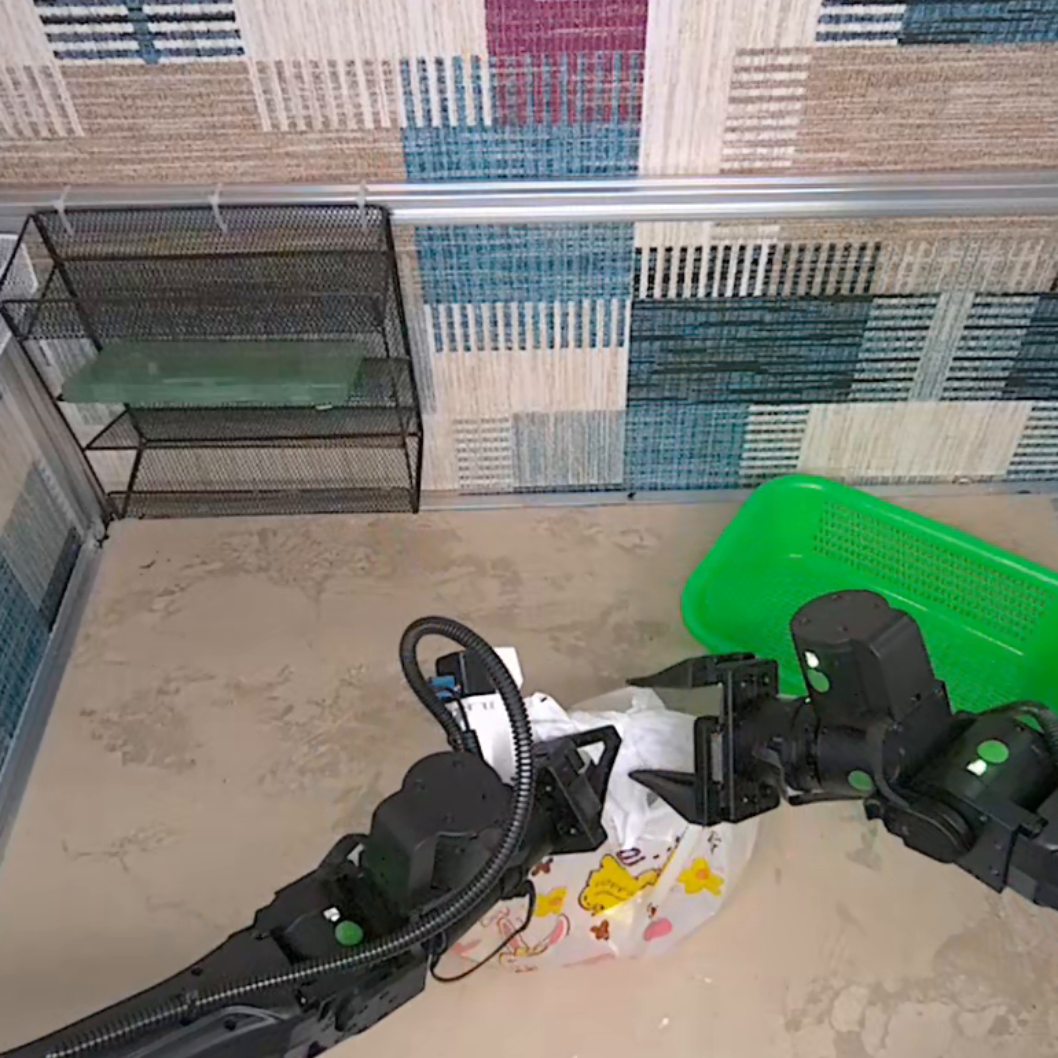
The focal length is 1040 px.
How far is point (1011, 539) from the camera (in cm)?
119.5
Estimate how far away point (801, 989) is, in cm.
87.4
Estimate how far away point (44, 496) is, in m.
1.175
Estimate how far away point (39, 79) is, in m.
0.877
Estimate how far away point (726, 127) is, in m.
0.931
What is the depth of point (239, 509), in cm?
125.4
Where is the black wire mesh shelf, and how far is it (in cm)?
(228, 359), 108.9 cm
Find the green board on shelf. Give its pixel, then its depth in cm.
(201, 373), 97.7 cm
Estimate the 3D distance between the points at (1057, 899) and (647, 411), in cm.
76.7
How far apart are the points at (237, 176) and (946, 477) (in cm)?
86.0
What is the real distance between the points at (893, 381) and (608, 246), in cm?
36.8
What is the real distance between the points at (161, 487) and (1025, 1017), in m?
1.052
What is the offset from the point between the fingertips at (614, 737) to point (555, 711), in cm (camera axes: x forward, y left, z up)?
-1.5, 4.2, 2.0
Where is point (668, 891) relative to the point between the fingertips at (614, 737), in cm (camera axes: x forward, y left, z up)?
7.7, -4.7, -13.2
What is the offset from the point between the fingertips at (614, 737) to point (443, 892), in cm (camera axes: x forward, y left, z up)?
-17.5, 10.4, -6.2
